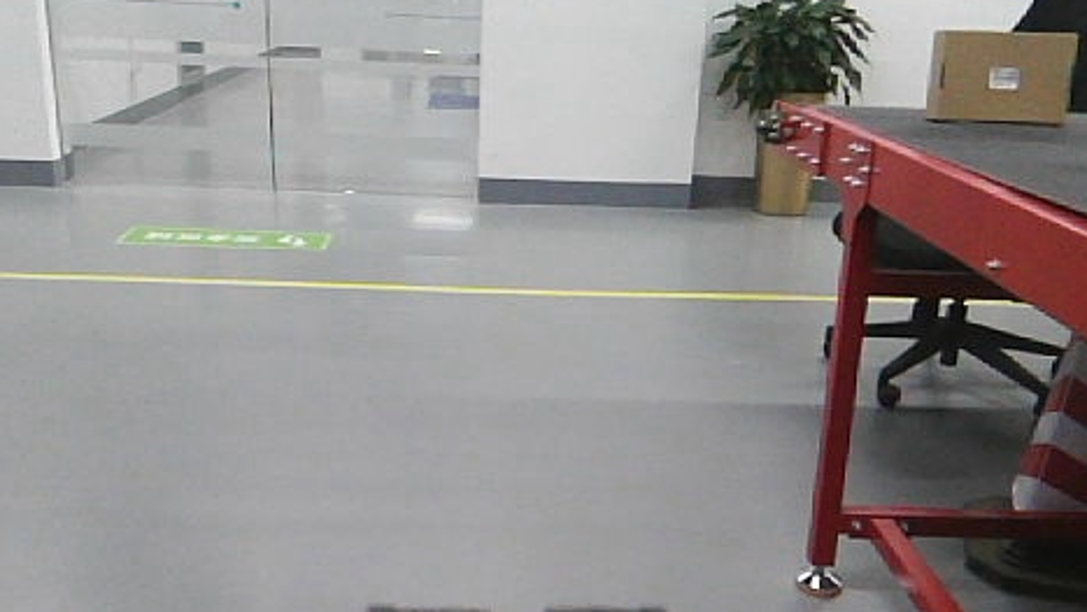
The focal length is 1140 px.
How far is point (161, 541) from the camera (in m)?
2.062
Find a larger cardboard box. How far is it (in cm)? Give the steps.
Pixel: (990, 77)
Endpoints: (933, 73), (1070, 79)
Span in the image = √((1070 − 933)² + (79 − 73)²) = 137 px
Real span ≈ 23.8 cm
Distance = focal length × real span / span in the image = 1140 × 23.8 / 137 = 198.0 cm
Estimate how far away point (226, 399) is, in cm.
273.0
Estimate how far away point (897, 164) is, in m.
1.725
